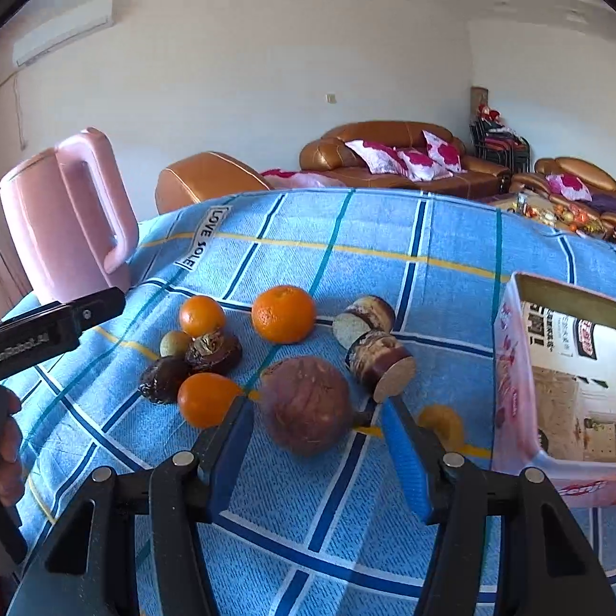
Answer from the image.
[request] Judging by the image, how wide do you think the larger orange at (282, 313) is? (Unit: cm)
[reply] Around 4.6 centimetres, I'd say.
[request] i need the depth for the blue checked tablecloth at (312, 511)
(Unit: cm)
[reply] Maybe 11.4 centimetres.
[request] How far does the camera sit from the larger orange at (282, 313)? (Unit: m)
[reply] I'd estimate 0.194 metres.
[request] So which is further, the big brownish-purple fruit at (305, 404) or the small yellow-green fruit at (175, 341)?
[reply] The more distant is the small yellow-green fruit.
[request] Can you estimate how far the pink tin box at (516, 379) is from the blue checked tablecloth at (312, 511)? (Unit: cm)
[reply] ~12.1 centimetres
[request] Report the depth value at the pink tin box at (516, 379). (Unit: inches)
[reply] Roughly 4.9 inches from the viewpoint.
